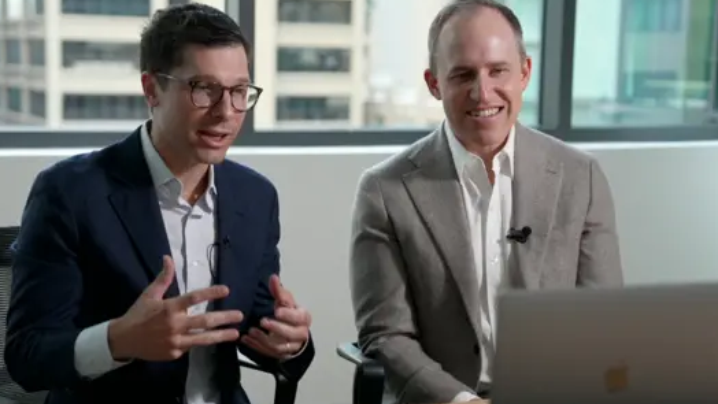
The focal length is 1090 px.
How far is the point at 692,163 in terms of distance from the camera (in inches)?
172

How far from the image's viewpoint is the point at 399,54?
170 inches

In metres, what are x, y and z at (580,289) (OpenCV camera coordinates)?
(0.28, 0.11, 1.40)

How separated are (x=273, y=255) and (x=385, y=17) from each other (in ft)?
7.14

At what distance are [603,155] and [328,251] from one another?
3.88 ft

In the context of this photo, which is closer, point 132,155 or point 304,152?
point 132,155

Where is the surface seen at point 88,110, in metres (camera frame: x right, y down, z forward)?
(-0.94, -0.32, 3.74)

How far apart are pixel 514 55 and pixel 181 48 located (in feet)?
2.59

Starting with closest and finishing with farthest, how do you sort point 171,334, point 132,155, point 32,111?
point 171,334 → point 132,155 → point 32,111

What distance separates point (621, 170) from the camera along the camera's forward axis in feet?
13.9

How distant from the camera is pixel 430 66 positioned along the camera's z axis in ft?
8.39

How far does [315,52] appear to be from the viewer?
418cm

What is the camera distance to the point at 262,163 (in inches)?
143

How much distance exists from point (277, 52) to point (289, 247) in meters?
0.77

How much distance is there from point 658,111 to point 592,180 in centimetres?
230

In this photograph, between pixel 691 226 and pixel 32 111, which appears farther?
pixel 691 226

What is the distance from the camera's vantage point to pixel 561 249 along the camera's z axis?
8.10ft

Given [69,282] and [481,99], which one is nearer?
[69,282]

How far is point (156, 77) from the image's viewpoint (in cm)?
212

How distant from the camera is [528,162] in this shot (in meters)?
2.50

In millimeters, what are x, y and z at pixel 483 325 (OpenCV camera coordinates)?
(273, 271, 2391)

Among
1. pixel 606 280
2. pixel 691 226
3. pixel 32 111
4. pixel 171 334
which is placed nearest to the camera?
pixel 171 334

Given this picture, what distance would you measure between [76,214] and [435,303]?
0.82 meters
